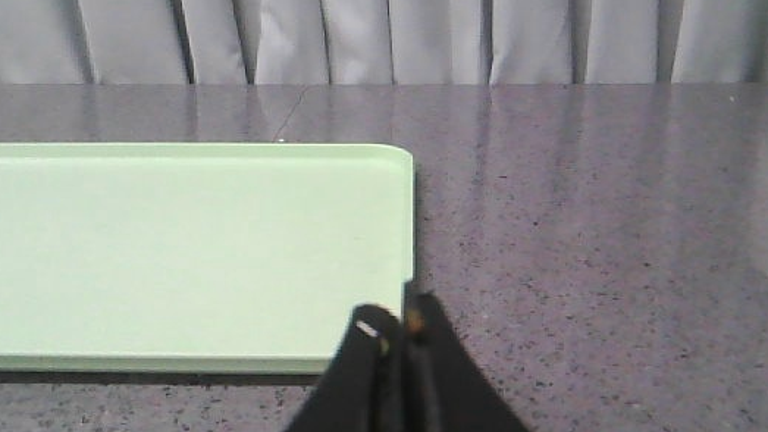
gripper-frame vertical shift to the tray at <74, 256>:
down 111 mm
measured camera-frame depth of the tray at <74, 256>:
381 mm
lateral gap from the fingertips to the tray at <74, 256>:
left 167 mm
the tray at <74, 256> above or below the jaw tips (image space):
above
